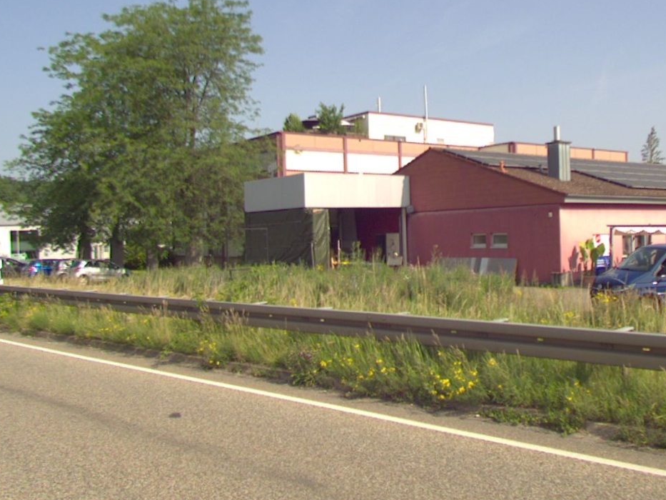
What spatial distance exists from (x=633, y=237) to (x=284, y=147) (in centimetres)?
2807

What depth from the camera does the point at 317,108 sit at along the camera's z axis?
55.8 meters

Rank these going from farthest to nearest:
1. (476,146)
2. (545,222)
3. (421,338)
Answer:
1. (476,146)
2. (545,222)
3. (421,338)

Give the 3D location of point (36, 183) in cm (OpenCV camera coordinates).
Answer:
(-2332, -513, 5835)

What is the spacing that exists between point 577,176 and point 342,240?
43.6 ft

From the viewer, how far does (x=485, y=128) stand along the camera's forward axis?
6581cm

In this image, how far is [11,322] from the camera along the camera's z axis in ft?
48.1

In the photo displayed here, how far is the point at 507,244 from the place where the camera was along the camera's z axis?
2982 cm

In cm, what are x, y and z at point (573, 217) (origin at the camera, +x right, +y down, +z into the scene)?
(972, -126, 2800)

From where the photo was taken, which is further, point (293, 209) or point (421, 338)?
point (293, 209)

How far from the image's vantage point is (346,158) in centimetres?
5270

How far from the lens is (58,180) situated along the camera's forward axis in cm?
5101

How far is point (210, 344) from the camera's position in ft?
32.5

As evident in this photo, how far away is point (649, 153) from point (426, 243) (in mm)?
42182

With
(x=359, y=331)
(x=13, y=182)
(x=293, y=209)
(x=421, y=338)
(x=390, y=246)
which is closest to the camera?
(x=421, y=338)

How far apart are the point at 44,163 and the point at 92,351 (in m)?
44.6

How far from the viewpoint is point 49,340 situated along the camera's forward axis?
1321 centimetres

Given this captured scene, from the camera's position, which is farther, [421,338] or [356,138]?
[356,138]

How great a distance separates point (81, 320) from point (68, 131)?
4167cm

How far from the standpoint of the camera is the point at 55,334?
13336 mm

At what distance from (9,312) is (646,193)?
26.3m

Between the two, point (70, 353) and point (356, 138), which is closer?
point (70, 353)

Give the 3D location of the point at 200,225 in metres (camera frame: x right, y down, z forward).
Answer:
(-7.53, -1.40, 41.92)
